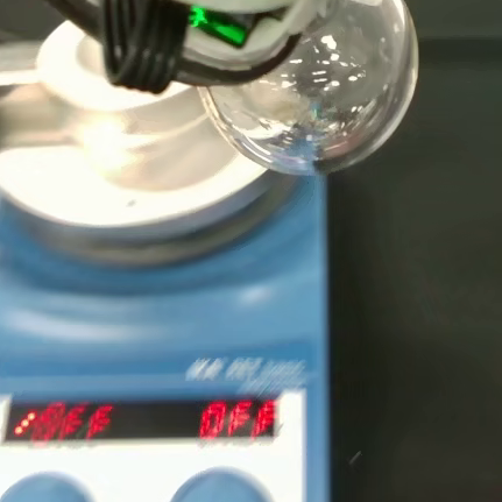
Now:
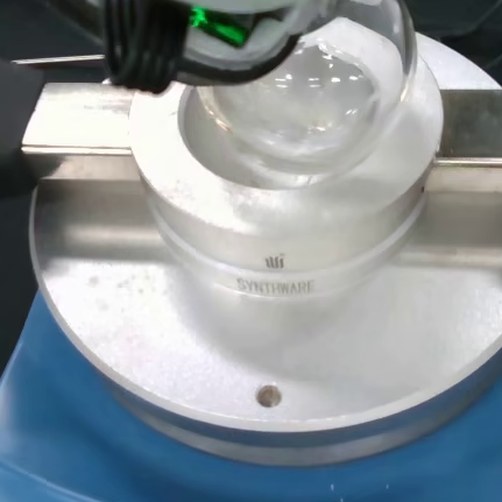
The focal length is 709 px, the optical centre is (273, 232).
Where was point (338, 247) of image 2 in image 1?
[168, 119]
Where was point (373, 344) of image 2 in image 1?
[194, 176]
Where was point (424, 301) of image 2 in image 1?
[225, 153]
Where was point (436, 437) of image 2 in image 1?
[245, 245]
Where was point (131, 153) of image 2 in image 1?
[41, 80]
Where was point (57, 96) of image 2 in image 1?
out of view
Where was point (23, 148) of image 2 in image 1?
out of view
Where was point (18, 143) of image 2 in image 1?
out of view
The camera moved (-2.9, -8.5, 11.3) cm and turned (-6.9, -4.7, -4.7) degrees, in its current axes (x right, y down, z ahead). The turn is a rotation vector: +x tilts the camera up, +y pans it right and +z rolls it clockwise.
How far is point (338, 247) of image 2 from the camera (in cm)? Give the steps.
In image 1: (168, 119)
Lens distortion: small
With the camera's turn undone = (168, 119) rotated by (6.9, 4.7, 4.7) degrees = (238, 25)
Parallax in y = 25 − 247 = -222 px
Pixels from centre = 25 − 232 = -207 px
Depth = (focal length × move down − pixels from centre × move ahead) ÷ parallax = (709 × (-8.5) − (-207) × 11.3) ÷ (-222) = (-6026.5 − (-2339.1)) ÷ (-222) = -3687.4 ÷ (-222) = 16.6 cm
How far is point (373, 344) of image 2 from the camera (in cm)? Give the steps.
In image 1: (194, 176)
Lens distortion: small
With the camera's turn undone = (194, 176) rotated by (6.9, 4.7, 4.7) degrees = (260, 85)
Parallax in y = 85 − 344 = -259 px
Pixels from centre = 85 − 232 = -147 px
Depth = (focal length × move down − pixels from centre × move ahead) ÷ parallax = (709 × (-8.5) − (-147) × 11.3) ÷ (-259) = (-6026.5 − (-1661.1)) ÷ (-259) = -4365.4 ÷ (-259) = 16.9 cm
